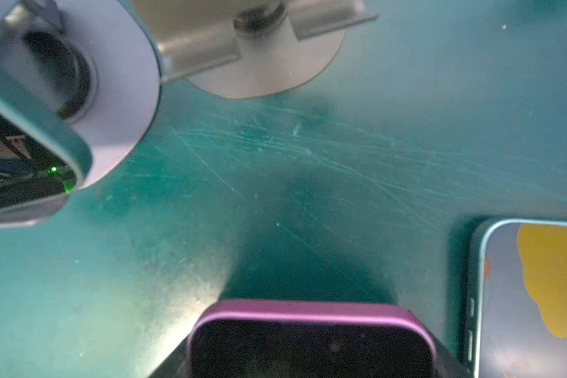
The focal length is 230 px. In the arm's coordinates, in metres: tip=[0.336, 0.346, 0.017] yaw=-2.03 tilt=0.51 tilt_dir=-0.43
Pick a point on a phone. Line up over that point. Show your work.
Phone: pixel (549, 346)
Where the gripper would land: (299, 320)
Error right in the image ≈ 0.100 m
Error up in the image ≈ -0.008 m
Image right, in the arm's axes = (cos(yaw), sin(yaw)) = (cos(-2.03), sin(-2.03)) = (-0.443, -0.896)
Image up, in the arm's axes = (-sin(yaw), cos(yaw)) = (0.896, -0.443)
Move = error right × image right + error up × image up = 0.100 × (-0.443, -0.896) + (-0.008) × (0.896, -0.443) = (-0.051, -0.086) m
Target = tip + move = (0.336, 0.346) + (-0.051, -0.086) = (0.285, 0.260) m
Length of the move = √((-0.051)² + (-0.086)²) = 0.100 m
Already lined up (within 0.02 m)? 0.100 ≥ 0.02, so no
